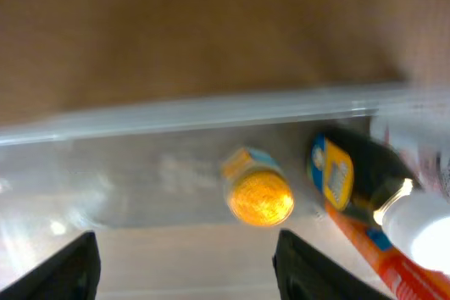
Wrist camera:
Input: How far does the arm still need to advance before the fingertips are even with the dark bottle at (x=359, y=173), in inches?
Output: approximately 2.5in
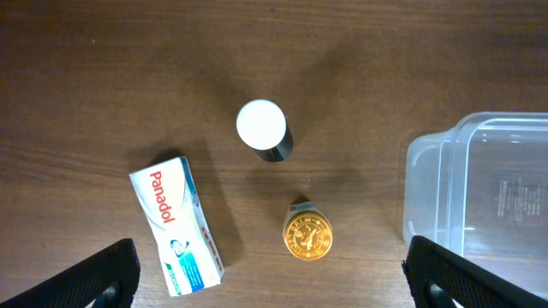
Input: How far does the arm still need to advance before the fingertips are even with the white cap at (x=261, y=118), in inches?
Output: approximately 3.5in
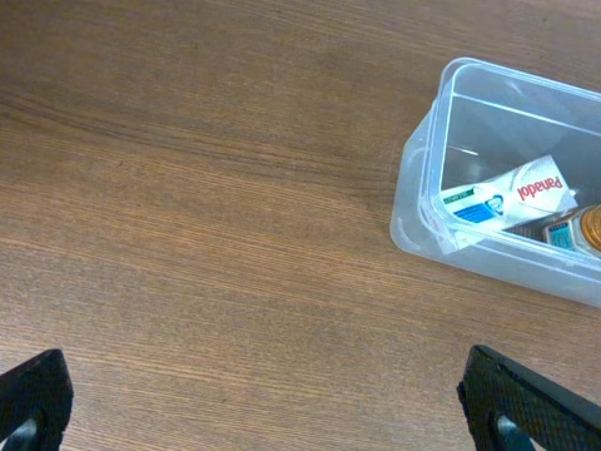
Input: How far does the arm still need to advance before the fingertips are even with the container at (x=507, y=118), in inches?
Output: approximately 10.2in
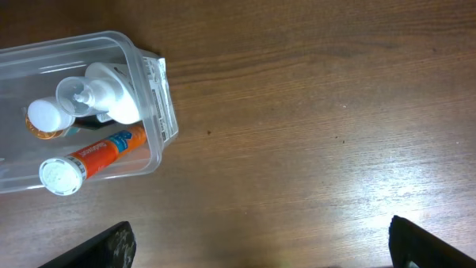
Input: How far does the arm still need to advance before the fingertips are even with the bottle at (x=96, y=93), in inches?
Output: approximately 4.9in
